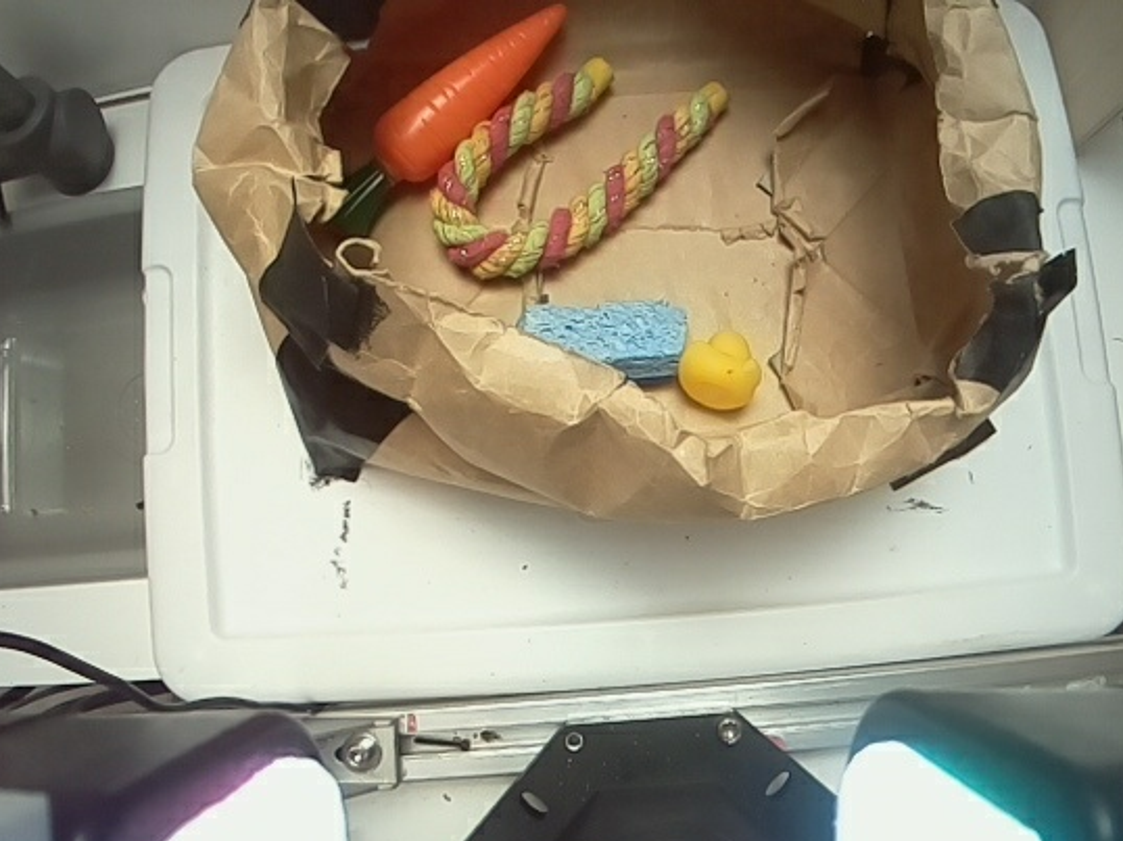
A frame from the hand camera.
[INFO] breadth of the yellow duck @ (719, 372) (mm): 33
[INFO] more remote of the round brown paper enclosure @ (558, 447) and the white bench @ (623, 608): white bench
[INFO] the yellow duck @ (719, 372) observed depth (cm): 26.8
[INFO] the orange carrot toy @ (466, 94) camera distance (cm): 27.0
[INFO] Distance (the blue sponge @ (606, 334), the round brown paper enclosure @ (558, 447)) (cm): 9.5
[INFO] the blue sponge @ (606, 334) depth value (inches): 10.5
